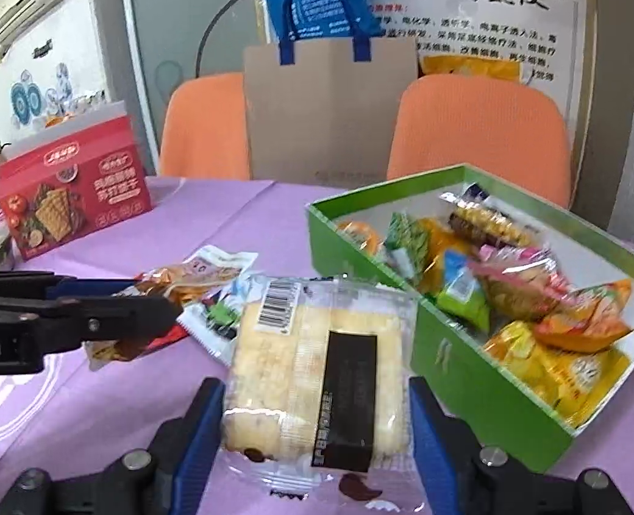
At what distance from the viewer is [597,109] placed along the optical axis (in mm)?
746

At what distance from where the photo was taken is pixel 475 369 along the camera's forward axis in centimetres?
18.2

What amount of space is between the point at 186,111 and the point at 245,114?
0.848ft

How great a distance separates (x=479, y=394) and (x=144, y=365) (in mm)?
247

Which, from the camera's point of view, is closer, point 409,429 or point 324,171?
point 409,429

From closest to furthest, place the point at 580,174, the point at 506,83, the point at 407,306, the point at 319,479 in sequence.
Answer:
the point at 319,479 → the point at 407,306 → the point at 506,83 → the point at 580,174

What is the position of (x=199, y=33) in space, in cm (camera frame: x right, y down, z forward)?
(-41.6, -82.2, 113.6)

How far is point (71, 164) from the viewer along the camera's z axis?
0.440m

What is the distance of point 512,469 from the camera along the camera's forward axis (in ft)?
0.213

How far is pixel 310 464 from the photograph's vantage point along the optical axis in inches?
3.75

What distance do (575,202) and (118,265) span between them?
3.753 ft

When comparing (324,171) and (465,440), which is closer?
(465,440)

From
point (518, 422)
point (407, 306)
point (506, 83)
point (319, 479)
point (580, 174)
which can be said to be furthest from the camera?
point (580, 174)

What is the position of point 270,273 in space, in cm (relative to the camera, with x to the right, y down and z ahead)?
(-4.6, 1.5, 36.8)

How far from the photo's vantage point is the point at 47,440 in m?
0.206

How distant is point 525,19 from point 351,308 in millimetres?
1007

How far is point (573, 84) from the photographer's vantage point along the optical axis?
29.68 inches

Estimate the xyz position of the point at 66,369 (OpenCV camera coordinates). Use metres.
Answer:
(-0.225, 0.095, 0.269)

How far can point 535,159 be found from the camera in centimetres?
60.9

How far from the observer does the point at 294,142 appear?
0.890 m

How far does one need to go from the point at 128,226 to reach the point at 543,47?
3.374 ft

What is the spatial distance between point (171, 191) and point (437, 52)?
779 mm

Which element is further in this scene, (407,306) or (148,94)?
(148,94)
